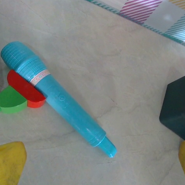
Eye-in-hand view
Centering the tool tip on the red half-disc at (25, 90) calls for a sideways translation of 4 in to the left.
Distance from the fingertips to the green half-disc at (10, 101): 6 in.
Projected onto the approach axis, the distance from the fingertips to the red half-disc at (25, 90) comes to 5 in.
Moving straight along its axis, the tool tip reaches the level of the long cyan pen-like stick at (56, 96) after 5 in.
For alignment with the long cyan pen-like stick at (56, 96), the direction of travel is left.
